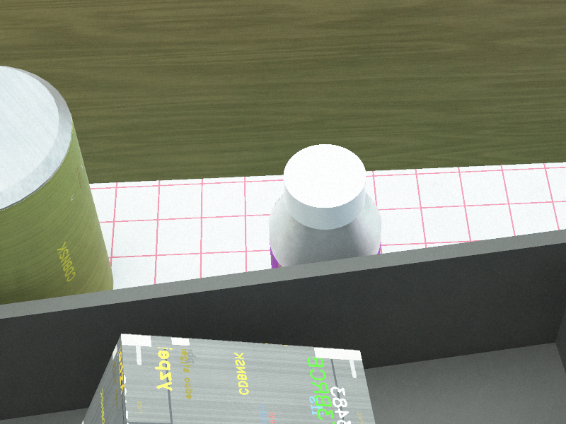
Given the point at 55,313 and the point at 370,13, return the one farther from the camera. The more distant is the point at 370,13.
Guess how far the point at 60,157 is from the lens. About 41.1 cm.
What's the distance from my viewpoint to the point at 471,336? Depth: 46.4 cm.
